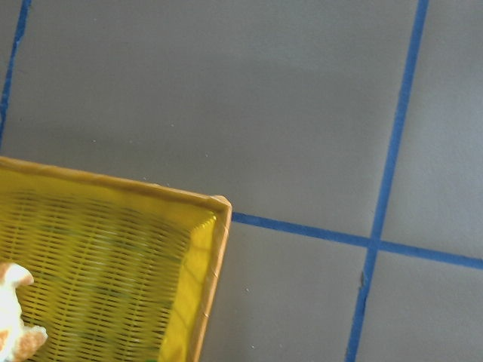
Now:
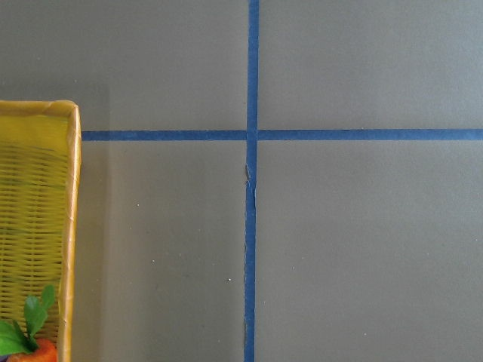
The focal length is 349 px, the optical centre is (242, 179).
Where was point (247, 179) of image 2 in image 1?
[361, 286]
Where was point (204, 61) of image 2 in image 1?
[340, 162]
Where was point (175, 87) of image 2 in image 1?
[306, 181]
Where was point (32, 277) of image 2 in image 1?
[130, 344]
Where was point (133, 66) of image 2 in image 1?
[267, 152]
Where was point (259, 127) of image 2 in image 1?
[382, 238]
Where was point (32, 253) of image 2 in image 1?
[135, 319]
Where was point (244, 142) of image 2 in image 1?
[365, 249]
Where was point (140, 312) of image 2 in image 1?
out of view
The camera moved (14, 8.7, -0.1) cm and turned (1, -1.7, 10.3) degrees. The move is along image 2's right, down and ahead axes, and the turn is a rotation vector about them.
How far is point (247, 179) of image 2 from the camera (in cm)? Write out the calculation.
In image 1: (361, 286)
Lens distortion: small
Corrected for the turn = (361, 286) rotated by (-1, 1.7, -10.3) degrees = (391, 270)
Shift in x = 391 - 247 = 144 px
Pixels from centre = 391 - 242 = 149 px
Depth = (focal length * move right - pixels from centre * move ahead) / shift = (349 * 14 - 149 * (-0.1)) / 144 = (4886 - (-14.9)) / 144 = 4900.9 / 144 = 34.0 cm
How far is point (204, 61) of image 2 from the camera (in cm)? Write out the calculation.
In image 1: (340, 162)
Lens distortion: small
Corrected for the turn = (340, 162) rotated by (-1, 1.7, -10.3) degrees = (347, 150)
Shift in x = 347 - 204 = 143 px
Pixels from centre = 347 - 242 = 105 px
Depth = (focal length * move right - pixels from centre * move ahead) / shift = (349 * 14 - 105 * (-0.1)) / 143 = (4886 - (-10.5)) / 143 = 4896.5 / 143 = 34.2 cm
